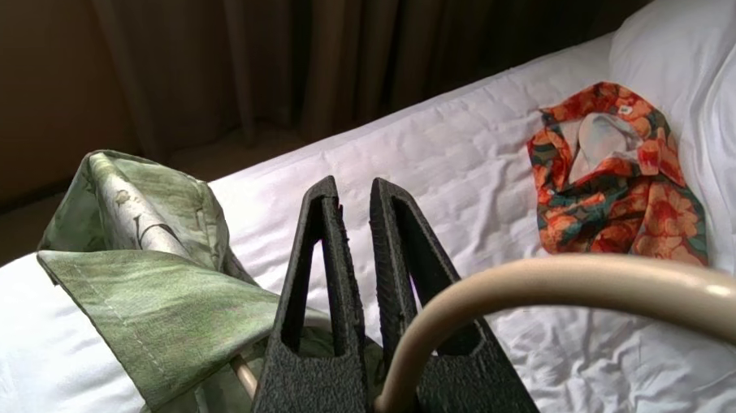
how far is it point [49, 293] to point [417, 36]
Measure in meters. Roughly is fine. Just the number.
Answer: 1.42
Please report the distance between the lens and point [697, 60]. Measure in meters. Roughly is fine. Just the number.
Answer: 0.98
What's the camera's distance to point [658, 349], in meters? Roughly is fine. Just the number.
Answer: 0.83
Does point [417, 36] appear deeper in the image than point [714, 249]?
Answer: yep
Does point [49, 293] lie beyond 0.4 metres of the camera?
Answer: yep
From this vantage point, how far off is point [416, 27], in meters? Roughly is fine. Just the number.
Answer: 1.77
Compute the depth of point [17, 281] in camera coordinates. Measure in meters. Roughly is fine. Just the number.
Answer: 0.76
